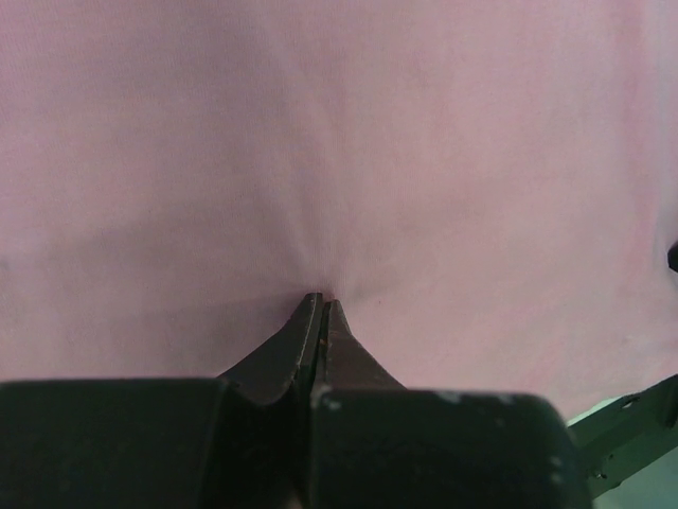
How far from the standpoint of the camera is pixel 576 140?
0.165 meters

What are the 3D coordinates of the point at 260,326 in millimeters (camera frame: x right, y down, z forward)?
(-27, 23, 145)

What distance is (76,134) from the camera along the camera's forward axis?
10.1cm

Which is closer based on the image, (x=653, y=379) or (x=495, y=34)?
(x=495, y=34)

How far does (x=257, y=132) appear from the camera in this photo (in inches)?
4.61

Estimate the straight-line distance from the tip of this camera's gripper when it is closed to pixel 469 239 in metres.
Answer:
0.065

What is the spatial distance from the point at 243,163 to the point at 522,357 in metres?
0.175

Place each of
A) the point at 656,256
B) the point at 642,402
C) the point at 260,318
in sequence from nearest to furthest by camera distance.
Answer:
the point at 260,318, the point at 656,256, the point at 642,402

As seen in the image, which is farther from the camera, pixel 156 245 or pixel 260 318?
pixel 260 318

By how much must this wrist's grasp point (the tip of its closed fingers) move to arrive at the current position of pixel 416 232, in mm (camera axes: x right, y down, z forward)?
(34, -27, 4)

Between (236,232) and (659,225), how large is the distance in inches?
8.37

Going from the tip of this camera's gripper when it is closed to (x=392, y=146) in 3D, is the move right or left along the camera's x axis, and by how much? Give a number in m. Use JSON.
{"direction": "right", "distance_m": 0.023}

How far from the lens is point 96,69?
0.097 metres

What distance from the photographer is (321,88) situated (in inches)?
4.69

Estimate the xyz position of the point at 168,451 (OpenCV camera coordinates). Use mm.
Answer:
(-12, 14, 31)

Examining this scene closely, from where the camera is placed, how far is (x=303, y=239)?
13.7 cm

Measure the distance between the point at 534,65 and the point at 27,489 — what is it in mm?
169

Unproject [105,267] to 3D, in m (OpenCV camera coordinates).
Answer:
(-0.065, 0.002, 0.117)

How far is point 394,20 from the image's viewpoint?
0.392ft

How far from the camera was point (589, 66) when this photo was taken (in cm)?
15.3

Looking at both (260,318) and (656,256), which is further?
(656,256)

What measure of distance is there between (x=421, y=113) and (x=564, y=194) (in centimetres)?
8.3

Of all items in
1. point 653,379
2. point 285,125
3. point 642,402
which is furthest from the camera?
point 642,402

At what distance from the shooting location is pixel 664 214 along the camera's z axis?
0.681 ft

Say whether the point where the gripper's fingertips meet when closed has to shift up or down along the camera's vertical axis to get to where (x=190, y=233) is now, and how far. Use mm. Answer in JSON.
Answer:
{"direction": "up", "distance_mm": 25}

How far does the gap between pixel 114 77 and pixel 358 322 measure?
0.364 feet

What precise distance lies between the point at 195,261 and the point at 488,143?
0.109m
